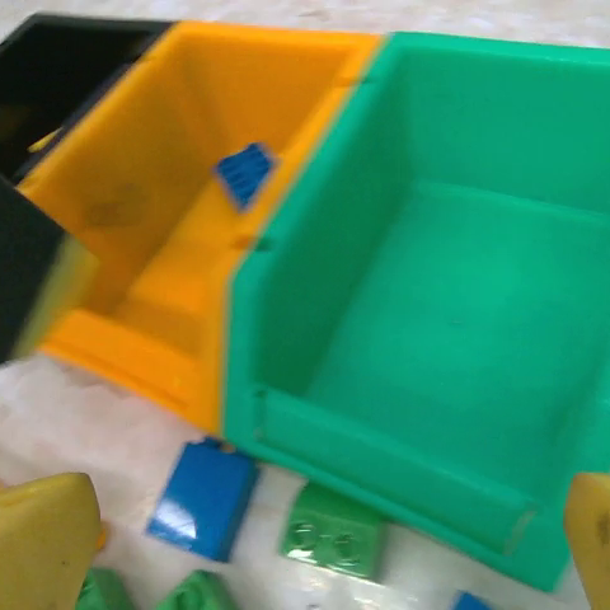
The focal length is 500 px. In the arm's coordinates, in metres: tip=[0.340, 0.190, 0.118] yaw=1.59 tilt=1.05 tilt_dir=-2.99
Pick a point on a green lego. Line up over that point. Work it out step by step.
Green lego: pixel (333, 533)
Spot straight below the gripper: (399, 567)
Offset right in the picture ≈ -0.018 m
Offset up in the picture ≈ 0.007 m
Picture right, in the arm's axes = (cos(yaw), sin(yaw)) = (cos(1.59), sin(1.59)) = (-0.019, 1.000)
Picture up, in the arm's axes = (-sin(yaw), cos(yaw)) = (-1.000, -0.019)
Move = offset right * picture right + offset up * picture up = -0.018 * (-0.019, 1.000) + 0.007 * (-1.000, -0.019) = (-0.007, -0.018) m
Target = tip + move = (0.340, 0.190) + (-0.007, -0.018) = (0.333, 0.172) m
Distance to move = sqrt((-0.007)^2 + (-0.018)^2) = 0.019 m
Lined up before the move (within 0.02 m)? 0.019 < 0.02, so yes
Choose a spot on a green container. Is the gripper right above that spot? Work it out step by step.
Green container: pixel (444, 343)
Spot straight below the gripper: (399, 567)
Offset right in the picture ≈ 0.028 m
Offset up in the picture ≈ 0.086 m
Picture right, in the arm's axes = (cos(yaw), sin(yaw)) = (cos(1.59), sin(1.59)) = (-0.019, 1.000)
Picture up, in the arm's axes = (-sin(yaw), cos(yaw)) = (-1.000, -0.019)
Move = offset right * picture right + offset up * picture up = 0.028 * (-0.019, 1.000) + 0.086 * (-1.000, -0.019) = (-0.087, 0.026) m
Target = tip + move = (0.340, 0.190) + (-0.087, 0.026) = (0.253, 0.216) m
Distance to move = sqrt((-0.087)^2 + 0.026^2) = 0.091 m
Lined up (within 0.02 m)? 0.091 >= 0.02, so no
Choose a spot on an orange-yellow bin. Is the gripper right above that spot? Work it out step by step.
Orange-yellow bin: pixel (130, 183)
Spot straight below the gripper: (399, 567)
Offset right in the picture ≈ -0.117 m
Offset up in the picture ≈ 0.174 m
Picture right, in the arm's axes = (cos(yaw), sin(yaw)) = (cos(1.59), sin(1.59)) = (-0.019, 1.000)
Picture up, in the arm's axes = (-sin(yaw), cos(yaw)) = (-1.000, -0.019)
Move = offset right * picture right + offset up * picture up = -0.117 * (-0.019, 1.000) + 0.174 * (-1.000, -0.019) = (-0.172, -0.120) m
Target = tip + move = (0.340, 0.190) + (-0.172, -0.120) = (0.168, 0.070) m
Distance to move = sqrt((-0.172)^2 + (-0.120)^2) = 0.210 m
Lined up (within 0.02 m)? 0.210 >= 0.02, so no
